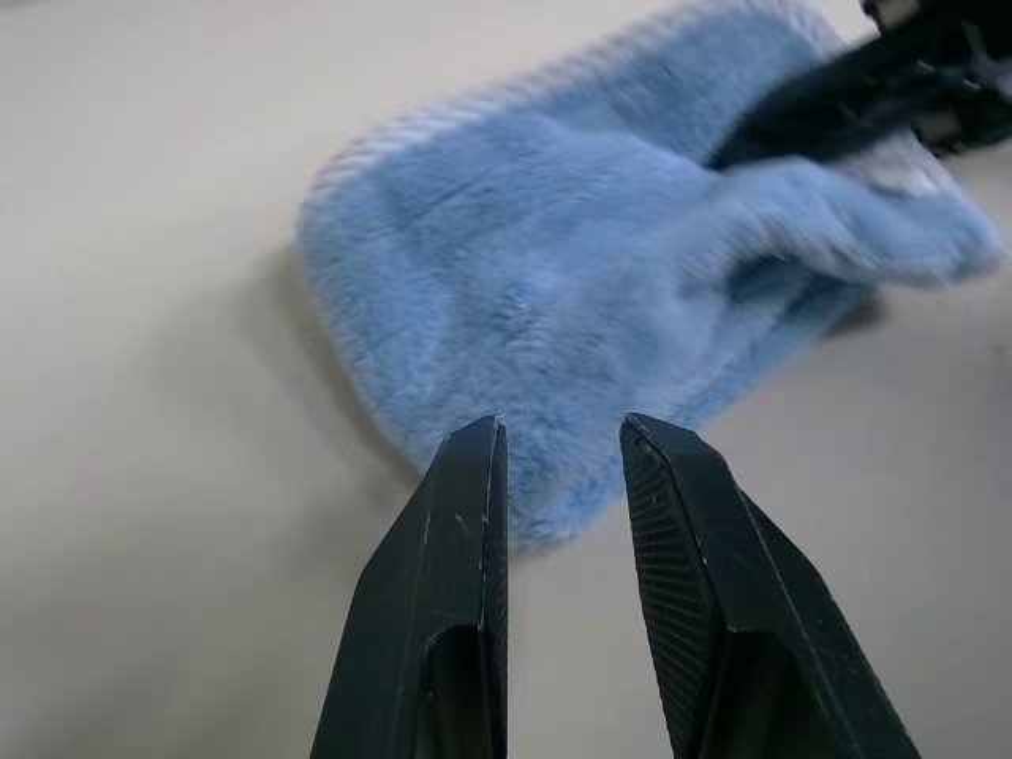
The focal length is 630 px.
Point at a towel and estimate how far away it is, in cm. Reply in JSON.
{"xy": [603, 269], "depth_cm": 15.2}
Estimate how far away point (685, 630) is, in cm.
6.7
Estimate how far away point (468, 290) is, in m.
0.15
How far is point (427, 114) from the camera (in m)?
0.17
